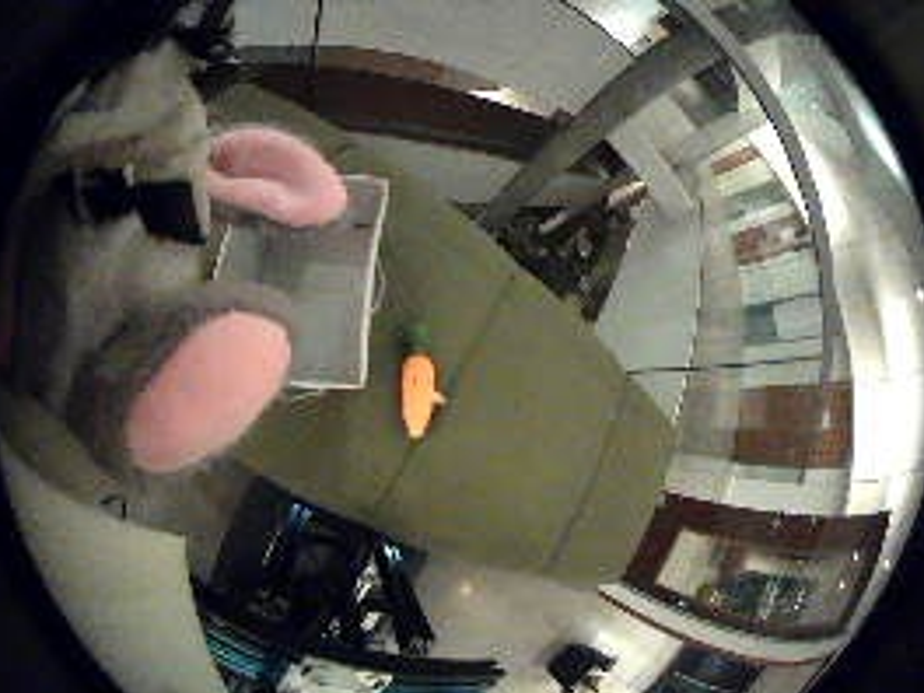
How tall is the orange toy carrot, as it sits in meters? 0.06 meters
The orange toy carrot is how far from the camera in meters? 0.48 meters
